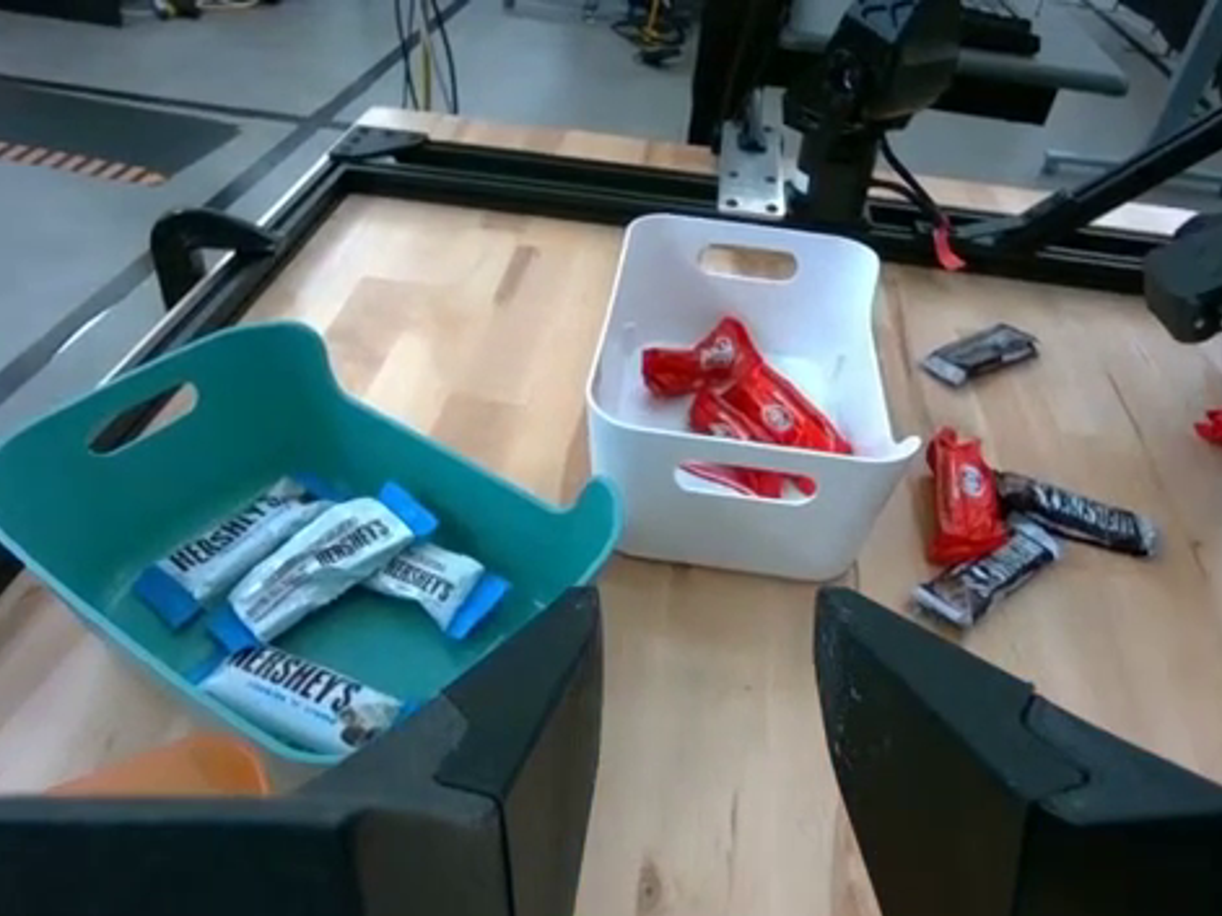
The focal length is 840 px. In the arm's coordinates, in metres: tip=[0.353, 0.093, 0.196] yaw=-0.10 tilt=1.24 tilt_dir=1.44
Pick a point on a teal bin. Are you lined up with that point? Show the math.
Teal bin: at (89, 509)
Where the gripper would land if lowered straight down: below the picture
Offset right in the picture: about -0.213 m
Offset up in the picture: about 0.170 m
Picture right, in the arm's axes = (cos(yaw), sin(yaw)) = (cos(-0.10), sin(-0.10)) = (0.995, -0.100)
Picture up, in the arm's axes = (-sin(yaw), cos(yaw)) = (0.100, 0.995)
Move = offset right * picture right + offset up * picture up = -0.213 * (0.995, -0.100) + 0.170 * (0.100, 0.995) = (-0.195, 0.190) m
Target = tip + move = (0.353, 0.093) + (-0.195, 0.190) = (0.158, 0.283) m
Length of the move = sqrt((-0.195)^2 + 0.190^2) = 0.272 m
Lined up (within 0.02 m)? 0.272 >= 0.02, so no
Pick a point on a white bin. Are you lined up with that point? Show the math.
White bin: at (694, 522)
Where the gripper would land if lowered straight down: below the picture
Offset right in the picture: about 0.026 m
Offset up in the picture: about 0.194 m
Picture right, in the arm's axes = (cos(yaw), sin(yaw)) = (cos(-0.10), sin(-0.10)) = (0.995, -0.100)
Picture up, in the arm's axes = (-sin(yaw), cos(yaw)) = (0.100, 0.995)
Move = offset right * picture right + offset up * picture up = 0.026 * (0.995, -0.100) + 0.194 * (0.100, 0.995) = (0.045, 0.190) m
Target = tip + move = (0.353, 0.093) + (0.045, 0.190) = (0.398, 0.283) m
Length of the move = sqrt(0.045^2 + 0.190^2) = 0.195 m
Lined up (within 0.02 m)? 0.195 >= 0.02, so no
